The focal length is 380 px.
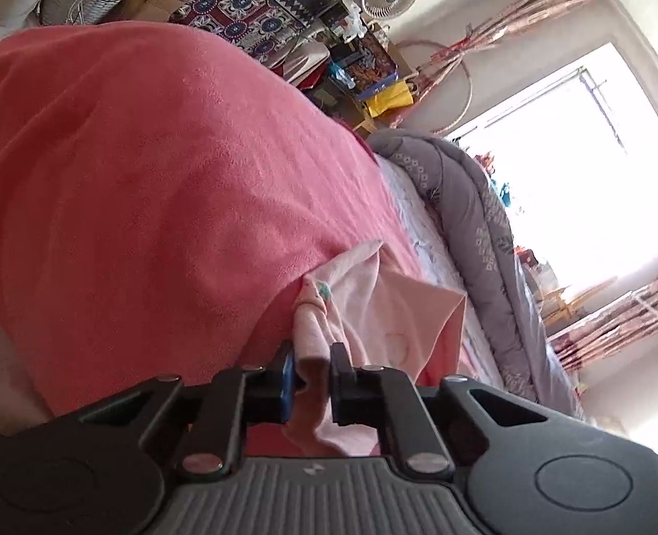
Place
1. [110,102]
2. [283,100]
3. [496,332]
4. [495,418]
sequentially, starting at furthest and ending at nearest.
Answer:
[496,332] > [283,100] > [110,102] > [495,418]

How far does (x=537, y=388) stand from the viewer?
1.108 m

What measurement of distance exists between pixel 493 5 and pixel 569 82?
1117mm

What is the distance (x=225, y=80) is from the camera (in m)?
0.225

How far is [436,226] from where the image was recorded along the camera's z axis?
3.971ft

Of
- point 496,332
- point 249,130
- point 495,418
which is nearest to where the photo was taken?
point 495,418

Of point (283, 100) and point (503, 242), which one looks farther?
point (503, 242)

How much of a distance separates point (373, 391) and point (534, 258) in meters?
2.861

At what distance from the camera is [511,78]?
229.8 centimetres

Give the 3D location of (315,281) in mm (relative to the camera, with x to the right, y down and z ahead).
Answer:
(-7, 7, 193)

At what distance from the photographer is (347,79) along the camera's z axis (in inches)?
72.58

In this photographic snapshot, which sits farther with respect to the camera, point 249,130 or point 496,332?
point 496,332

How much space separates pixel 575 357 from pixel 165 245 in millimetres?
2738

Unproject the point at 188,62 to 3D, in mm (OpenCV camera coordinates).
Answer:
(-87, -127, 203)

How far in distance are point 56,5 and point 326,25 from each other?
3.459 ft

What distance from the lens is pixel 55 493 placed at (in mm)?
43

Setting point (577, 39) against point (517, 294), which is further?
point (577, 39)

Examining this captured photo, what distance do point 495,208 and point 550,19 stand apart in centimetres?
216.1

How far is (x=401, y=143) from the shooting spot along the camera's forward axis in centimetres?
115.5

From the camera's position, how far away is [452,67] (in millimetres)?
2328

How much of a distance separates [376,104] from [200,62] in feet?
7.624

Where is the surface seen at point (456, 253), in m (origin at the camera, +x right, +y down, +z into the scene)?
(0.412, -0.044, 1.191)

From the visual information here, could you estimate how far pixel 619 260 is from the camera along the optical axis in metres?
2.277
